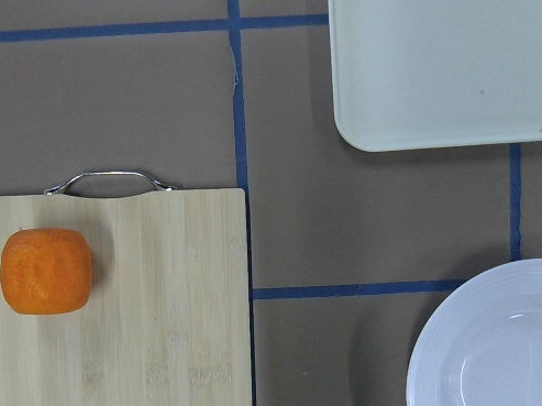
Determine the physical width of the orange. 6.7 cm
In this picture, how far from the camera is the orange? 38.3 cm
